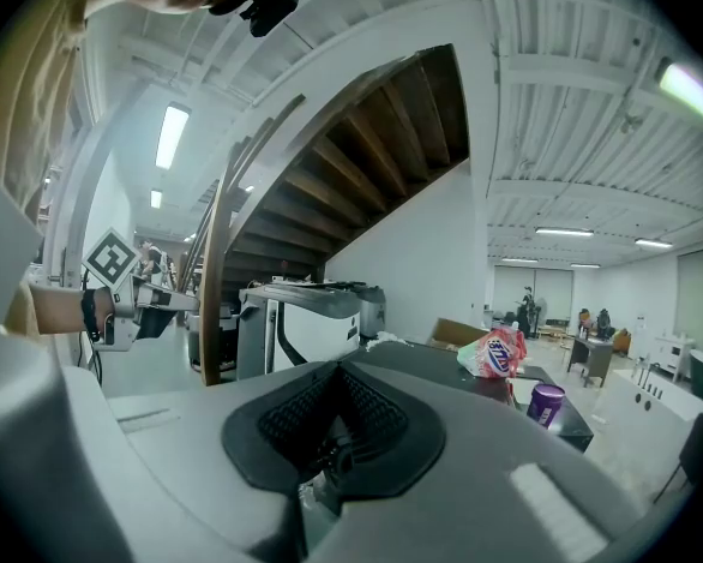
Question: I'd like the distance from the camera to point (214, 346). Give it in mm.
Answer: Looks like 1328 mm.

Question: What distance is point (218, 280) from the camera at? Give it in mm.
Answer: I'd say 1331 mm.

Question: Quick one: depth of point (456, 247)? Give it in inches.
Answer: That's 62.9 in.

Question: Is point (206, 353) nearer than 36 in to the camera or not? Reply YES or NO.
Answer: NO

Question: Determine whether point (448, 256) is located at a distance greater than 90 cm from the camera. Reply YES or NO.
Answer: YES

